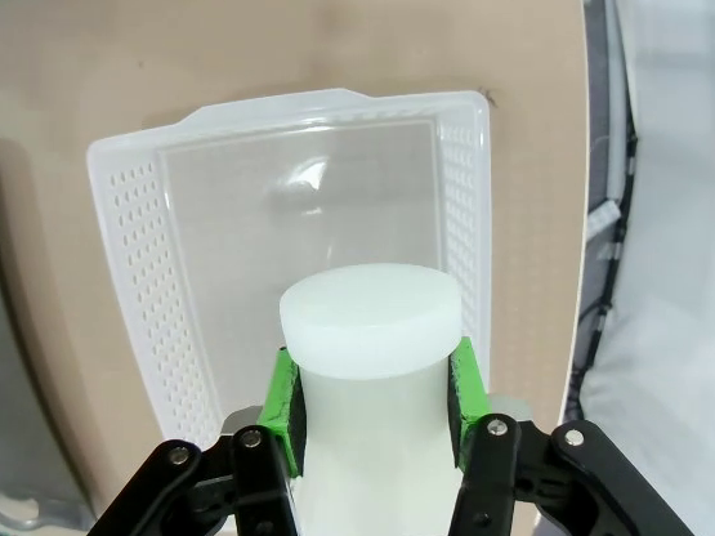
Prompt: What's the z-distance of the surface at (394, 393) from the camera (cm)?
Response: 12.4

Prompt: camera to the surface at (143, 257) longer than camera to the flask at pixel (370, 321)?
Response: yes

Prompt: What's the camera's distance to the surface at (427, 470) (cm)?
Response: 13.3

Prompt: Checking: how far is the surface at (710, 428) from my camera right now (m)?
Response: 0.783

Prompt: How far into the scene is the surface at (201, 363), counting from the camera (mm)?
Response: 345

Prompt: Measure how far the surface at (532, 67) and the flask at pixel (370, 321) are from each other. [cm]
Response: 25.1

